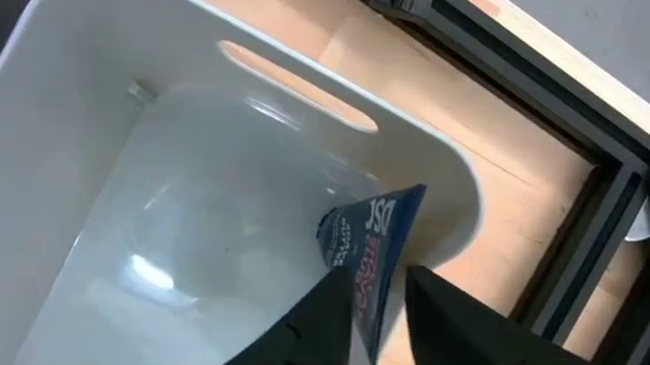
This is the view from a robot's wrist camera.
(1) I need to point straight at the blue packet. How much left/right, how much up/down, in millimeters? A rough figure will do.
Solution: Move the gripper 5 mm left and 8 mm up.
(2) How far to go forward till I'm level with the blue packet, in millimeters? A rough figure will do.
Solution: About 22 mm along the axis.
